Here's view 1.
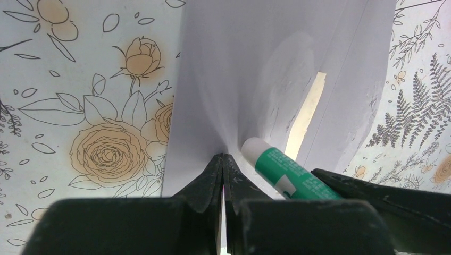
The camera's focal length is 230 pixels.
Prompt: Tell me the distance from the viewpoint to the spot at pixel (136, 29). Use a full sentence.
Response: Relative to the camera, the spot at pixel (136, 29) sits at a depth of 10.6 centimeters.

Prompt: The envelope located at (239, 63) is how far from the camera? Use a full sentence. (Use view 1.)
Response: The z-distance from the camera to the envelope located at (239, 63) is 13.0 centimeters.

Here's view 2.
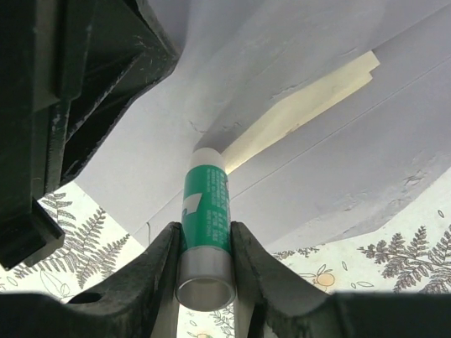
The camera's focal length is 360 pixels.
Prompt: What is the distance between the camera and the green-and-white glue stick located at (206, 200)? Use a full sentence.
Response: In this image, the depth of the green-and-white glue stick located at (206, 200) is roughly 13.9 centimeters.

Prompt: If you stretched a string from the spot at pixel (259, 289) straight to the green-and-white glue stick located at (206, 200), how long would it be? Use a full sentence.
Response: Measured in 3D, the distance from the spot at pixel (259, 289) to the green-and-white glue stick located at (206, 200) is 6.4 centimeters.

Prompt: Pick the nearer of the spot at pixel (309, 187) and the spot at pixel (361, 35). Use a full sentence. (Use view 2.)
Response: For the spot at pixel (309, 187) versus the spot at pixel (361, 35), closer to the camera is the spot at pixel (361, 35).

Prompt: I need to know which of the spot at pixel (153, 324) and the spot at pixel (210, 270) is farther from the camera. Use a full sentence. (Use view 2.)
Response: Between the spot at pixel (153, 324) and the spot at pixel (210, 270), the object deeper in the scene is the spot at pixel (210, 270).

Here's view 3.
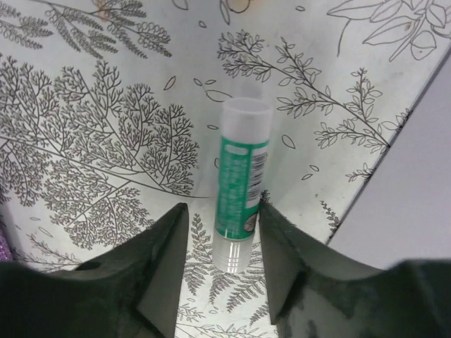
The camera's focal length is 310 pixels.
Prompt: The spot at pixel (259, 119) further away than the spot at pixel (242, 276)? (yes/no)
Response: No.

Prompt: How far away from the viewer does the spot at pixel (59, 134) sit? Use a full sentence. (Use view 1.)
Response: Looking through the camera, the spot at pixel (59, 134) is about 11.4 centimeters away.

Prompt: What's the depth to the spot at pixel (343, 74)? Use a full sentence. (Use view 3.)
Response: Along the camera's viewing axis, the spot at pixel (343, 74) is 11.9 centimeters out.

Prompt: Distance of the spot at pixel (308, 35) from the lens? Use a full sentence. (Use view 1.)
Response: The distance from the camera to the spot at pixel (308, 35) is 13.8 centimeters.

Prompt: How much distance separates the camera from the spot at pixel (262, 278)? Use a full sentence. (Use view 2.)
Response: The spot at pixel (262, 278) lies at roughly 8.5 centimeters from the camera.

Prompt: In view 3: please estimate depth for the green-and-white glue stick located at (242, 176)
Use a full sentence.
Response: Along the camera's viewing axis, the green-and-white glue stick located at (242, 176) is 12.5 centimeters out.

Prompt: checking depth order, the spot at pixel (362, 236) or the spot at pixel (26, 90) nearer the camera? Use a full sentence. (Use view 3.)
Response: Of the spot at pixel (26, 90) and the spot at pixel (362, 236), the one nearer the lens is the spot at pixel (26, 90).

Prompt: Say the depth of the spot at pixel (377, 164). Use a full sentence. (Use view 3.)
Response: Seen from the camera, the spot at pixel (377, 164) lies at a depth of 13.6 centimeters.

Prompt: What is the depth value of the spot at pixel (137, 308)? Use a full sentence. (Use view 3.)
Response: The camera is separated from the spot at pixel (137, 308) by 6.3 centimeters.

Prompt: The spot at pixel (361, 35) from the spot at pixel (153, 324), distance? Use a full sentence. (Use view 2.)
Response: Taking depth into account, the spot at pixel (361, 35) and the spot at pixel (153, 324) are 13.5 centimeters apart.

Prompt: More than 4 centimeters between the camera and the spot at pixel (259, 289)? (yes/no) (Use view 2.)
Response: Yes.

